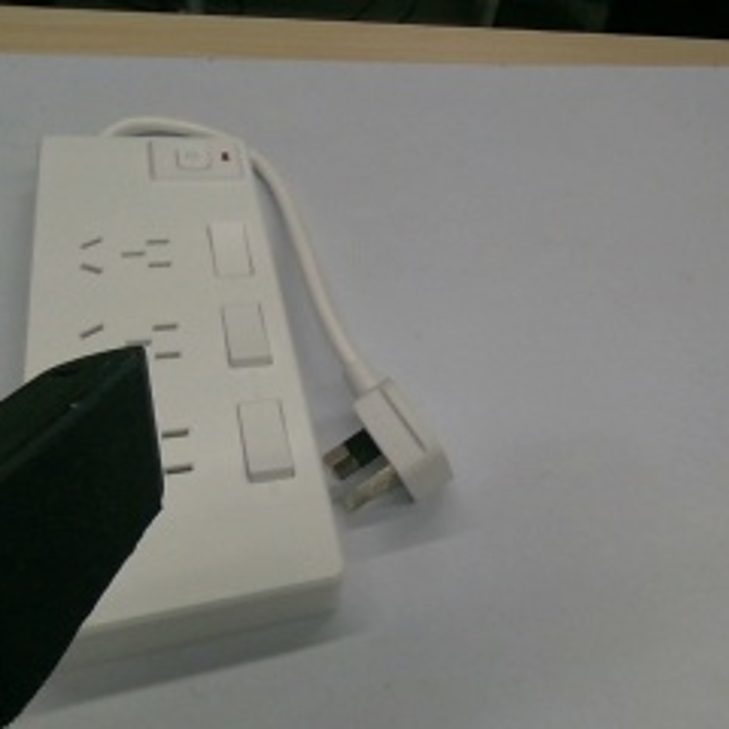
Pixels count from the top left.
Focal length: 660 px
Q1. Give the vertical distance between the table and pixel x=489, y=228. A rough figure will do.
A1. about 0 cm

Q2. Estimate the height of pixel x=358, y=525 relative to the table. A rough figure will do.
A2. about 0 cm

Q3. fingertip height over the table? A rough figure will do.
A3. about 12 cm

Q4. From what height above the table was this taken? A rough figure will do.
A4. about 21 cm

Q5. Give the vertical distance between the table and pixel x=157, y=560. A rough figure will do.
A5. about 2 cm

